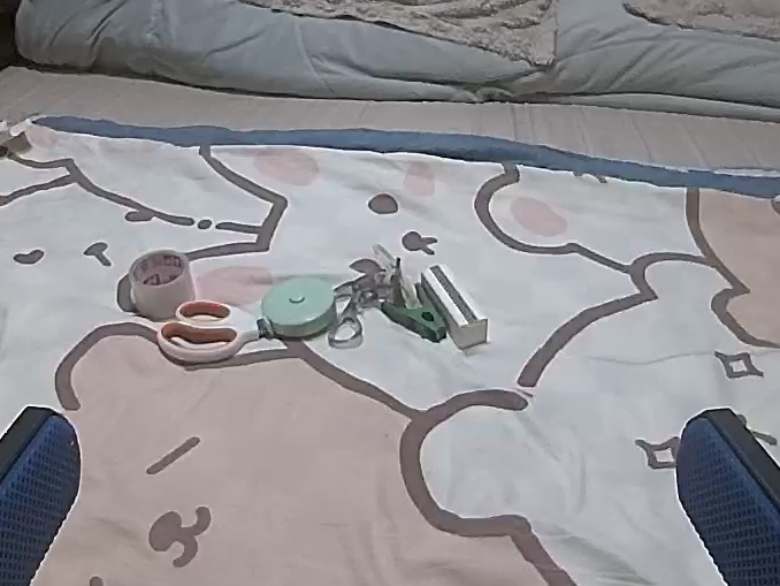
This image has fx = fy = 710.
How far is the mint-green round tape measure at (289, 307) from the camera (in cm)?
47.7
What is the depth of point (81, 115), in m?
0.815
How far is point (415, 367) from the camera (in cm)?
41.9
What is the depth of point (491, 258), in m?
0.523
